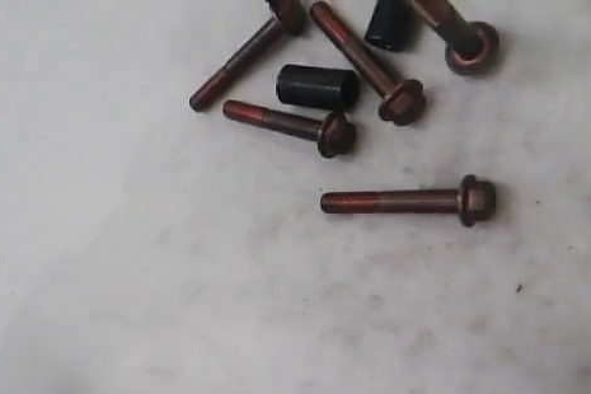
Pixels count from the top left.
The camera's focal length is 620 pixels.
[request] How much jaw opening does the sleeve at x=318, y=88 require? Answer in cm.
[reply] 1.7 centimeters
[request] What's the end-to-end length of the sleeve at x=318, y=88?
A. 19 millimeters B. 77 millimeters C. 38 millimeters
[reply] C. 38 millimeters
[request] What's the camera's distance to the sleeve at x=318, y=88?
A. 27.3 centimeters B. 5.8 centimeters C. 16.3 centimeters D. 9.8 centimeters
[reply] A. 27.3 centimeters
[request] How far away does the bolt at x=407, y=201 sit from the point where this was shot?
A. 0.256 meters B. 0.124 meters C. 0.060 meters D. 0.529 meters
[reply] A. 0.256 meters
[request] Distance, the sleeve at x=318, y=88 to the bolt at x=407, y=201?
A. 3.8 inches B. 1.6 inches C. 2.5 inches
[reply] C. 2.5 inches
